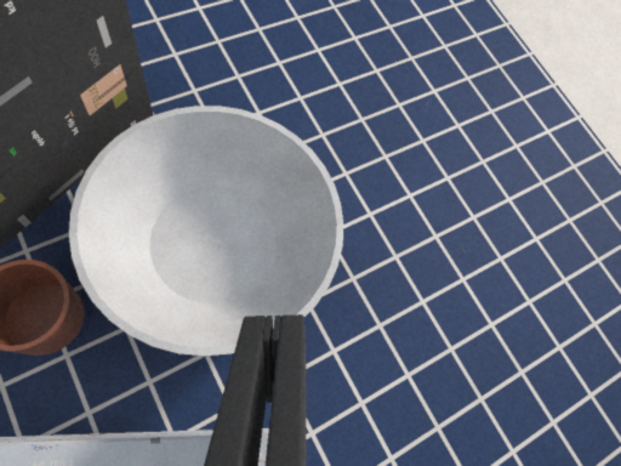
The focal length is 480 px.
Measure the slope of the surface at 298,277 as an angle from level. 52 degrees
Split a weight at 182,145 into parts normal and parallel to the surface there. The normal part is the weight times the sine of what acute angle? 35 degrees
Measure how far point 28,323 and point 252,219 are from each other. 10.8 cm
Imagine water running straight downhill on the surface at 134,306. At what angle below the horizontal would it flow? 56 degrees
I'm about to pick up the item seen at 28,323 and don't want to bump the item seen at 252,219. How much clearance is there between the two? 0.8 cm
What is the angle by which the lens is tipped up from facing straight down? 23 degrees
